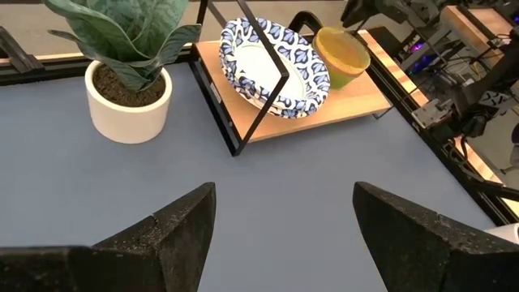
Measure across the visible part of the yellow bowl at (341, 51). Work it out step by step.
Physical size: about 10.8 cm
Edge pixels: (331, 27), (353, 78)
Apparent size = sqrt((353 - 331)^2 + (78 - 27)^2) = 56 px
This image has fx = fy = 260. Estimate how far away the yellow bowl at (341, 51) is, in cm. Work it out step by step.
Distance from the camera = focal length * physical size / apparent size = 260 * 10.8 / 56 = 50.1 cm
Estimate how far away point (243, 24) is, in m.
0.42
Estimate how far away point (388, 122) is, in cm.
65.8
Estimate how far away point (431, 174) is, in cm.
60.6
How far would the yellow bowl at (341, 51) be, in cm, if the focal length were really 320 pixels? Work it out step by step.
Distance from the camera = focal length * physical size / apparent size = 320 * 10.8 / 56 = 61.7 cm
